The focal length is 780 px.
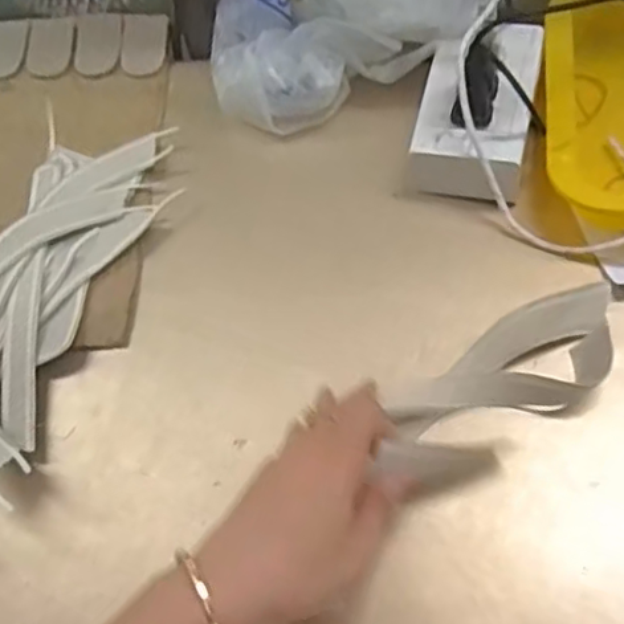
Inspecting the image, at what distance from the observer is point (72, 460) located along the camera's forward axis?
442 millimetres

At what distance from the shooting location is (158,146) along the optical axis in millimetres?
537

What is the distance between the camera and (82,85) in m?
0.581

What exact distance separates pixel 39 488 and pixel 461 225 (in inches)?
11.54

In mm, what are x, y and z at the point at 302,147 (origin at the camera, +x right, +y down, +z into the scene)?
(-5, -110, 539)

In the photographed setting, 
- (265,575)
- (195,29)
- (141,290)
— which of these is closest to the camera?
(265,575)

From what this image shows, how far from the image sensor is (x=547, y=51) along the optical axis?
0.514 metres

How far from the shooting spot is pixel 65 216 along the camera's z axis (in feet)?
1.687

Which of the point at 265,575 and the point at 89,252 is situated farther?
the point at 89,252

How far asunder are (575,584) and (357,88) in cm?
35.4

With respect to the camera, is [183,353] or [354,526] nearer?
[354,526]

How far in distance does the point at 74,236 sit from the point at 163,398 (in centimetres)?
12.4

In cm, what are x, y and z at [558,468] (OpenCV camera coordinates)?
(13.2, 8.4, 40.5)

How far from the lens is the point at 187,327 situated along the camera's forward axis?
18.82 inches

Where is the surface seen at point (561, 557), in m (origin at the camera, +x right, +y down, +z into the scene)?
(0.127, 0.125, 0.382)

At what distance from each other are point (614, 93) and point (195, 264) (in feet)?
0.998

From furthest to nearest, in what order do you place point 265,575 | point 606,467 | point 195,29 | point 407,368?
1. point 195,29
2. point 407,368
3. point 606,467
4. point 265,575

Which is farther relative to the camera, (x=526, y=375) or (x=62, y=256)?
(x=62, y=256)

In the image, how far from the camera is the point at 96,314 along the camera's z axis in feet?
1.586

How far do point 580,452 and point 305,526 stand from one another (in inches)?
6.71

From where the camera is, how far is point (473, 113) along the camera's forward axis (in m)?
0.467

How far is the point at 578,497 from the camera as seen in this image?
396 mm

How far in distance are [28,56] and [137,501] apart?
1.135ft
